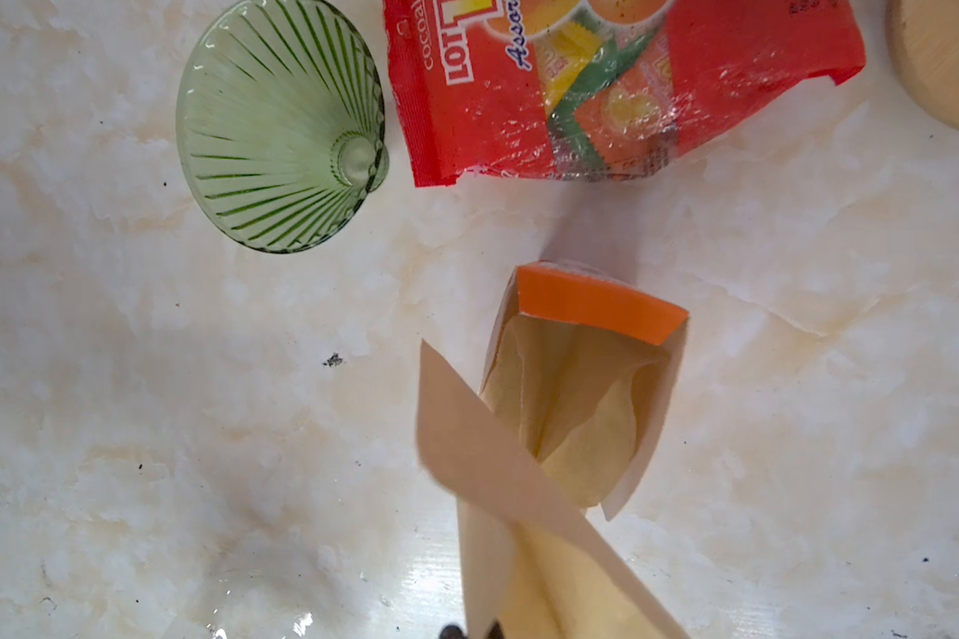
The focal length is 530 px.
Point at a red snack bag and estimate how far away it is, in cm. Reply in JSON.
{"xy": [593, 33], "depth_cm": 20.5}
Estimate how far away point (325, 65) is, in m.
0.23
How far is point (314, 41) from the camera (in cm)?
21.7
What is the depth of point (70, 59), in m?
0.33
